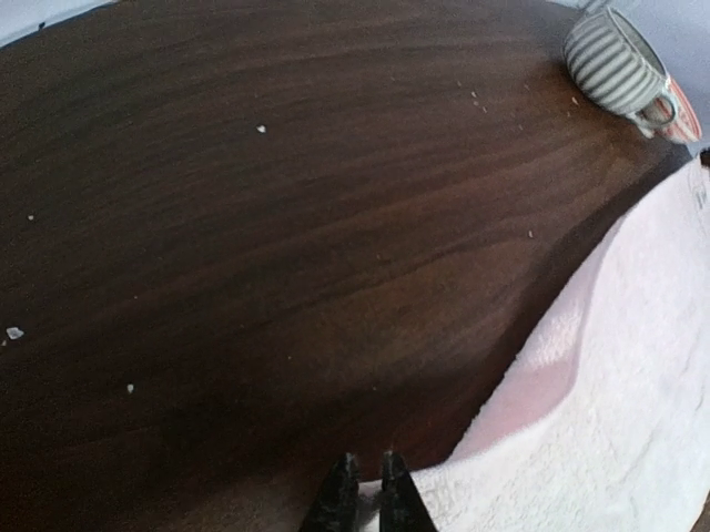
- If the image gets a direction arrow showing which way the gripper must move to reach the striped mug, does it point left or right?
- Right.
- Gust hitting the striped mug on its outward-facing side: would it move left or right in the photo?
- Left.
